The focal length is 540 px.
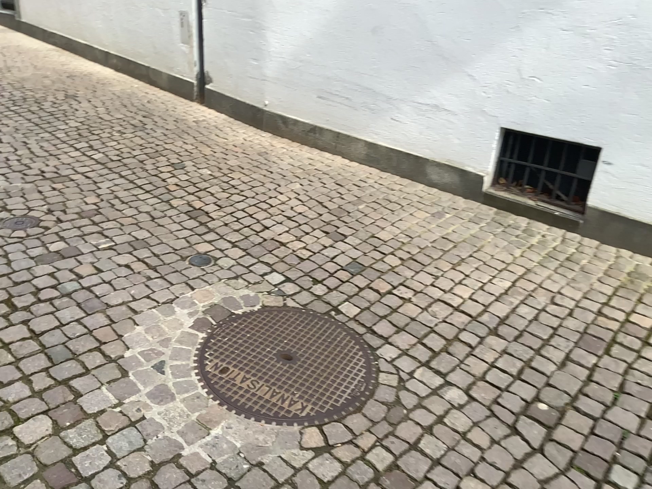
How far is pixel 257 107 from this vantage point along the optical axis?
474 centimetres

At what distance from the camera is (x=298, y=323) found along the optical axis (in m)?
2.42

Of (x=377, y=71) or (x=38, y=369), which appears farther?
(x=377, y=71)

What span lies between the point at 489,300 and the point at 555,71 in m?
1.43

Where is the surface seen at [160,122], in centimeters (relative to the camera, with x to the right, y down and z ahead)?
(-142, -109, 480)

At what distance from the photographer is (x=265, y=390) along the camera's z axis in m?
2.03

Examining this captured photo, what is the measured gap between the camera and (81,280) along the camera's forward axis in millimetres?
2494

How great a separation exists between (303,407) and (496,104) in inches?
91.3

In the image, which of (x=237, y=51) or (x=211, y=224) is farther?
(x=237, y=51)

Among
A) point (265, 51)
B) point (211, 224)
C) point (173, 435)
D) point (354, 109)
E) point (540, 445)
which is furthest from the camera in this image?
point (265, 51)

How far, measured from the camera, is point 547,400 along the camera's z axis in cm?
209

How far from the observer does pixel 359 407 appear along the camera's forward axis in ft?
6.56

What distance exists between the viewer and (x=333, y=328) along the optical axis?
242cm

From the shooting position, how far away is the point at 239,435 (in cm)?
181

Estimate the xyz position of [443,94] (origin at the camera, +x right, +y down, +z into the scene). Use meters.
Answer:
(0.81, -0.99, 3.57)

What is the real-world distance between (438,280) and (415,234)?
47 centimetres

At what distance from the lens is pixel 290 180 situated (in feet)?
12.4

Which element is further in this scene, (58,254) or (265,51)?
(265,51)

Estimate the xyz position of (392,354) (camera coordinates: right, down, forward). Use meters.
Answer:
(0.30, 0.46, 2.31)

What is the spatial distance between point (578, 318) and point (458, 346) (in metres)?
0.64

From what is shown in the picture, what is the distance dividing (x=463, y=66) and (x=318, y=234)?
4.70 feet

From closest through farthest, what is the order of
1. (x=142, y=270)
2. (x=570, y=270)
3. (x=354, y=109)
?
(x=142, y=270)
(x=570, y=270)
(x=354, y=109)

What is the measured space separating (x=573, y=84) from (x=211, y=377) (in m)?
2.51
